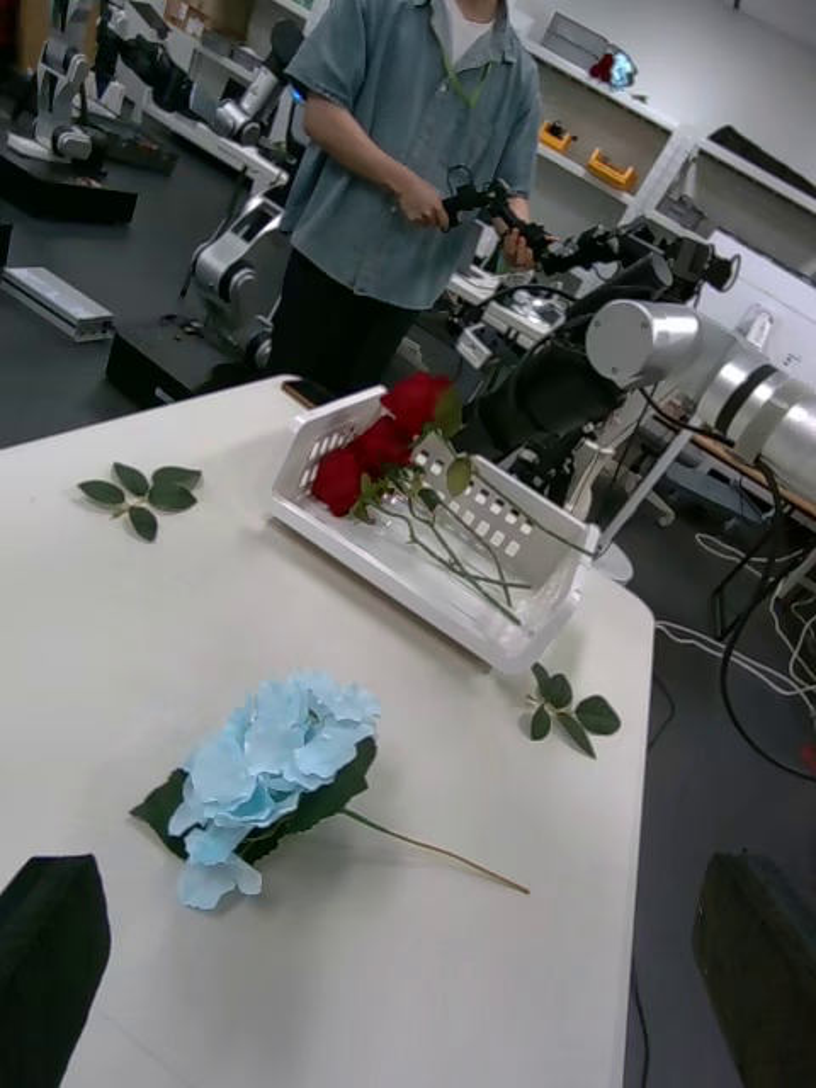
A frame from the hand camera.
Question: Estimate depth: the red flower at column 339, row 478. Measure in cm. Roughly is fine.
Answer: 80 cm

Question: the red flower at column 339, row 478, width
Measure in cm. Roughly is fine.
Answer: 6 cm

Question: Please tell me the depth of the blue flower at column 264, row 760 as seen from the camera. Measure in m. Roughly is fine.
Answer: 0.41 m

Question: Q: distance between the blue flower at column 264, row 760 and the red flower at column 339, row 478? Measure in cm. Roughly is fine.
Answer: 45 cm

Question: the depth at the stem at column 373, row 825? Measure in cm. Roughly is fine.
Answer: 51 cm

